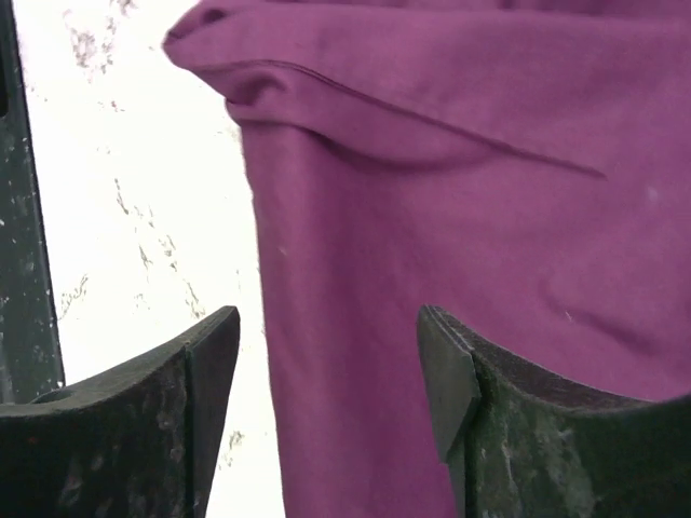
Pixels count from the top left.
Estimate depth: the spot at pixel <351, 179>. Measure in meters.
around 0.240 m

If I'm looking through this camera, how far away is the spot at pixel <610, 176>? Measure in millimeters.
around 224 mm

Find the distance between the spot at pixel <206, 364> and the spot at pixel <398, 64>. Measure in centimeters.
around 18.8 cm

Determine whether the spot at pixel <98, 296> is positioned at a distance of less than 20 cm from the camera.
no

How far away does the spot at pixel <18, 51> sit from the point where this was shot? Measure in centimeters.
around 34.3 cm

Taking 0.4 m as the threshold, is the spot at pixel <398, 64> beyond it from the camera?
no

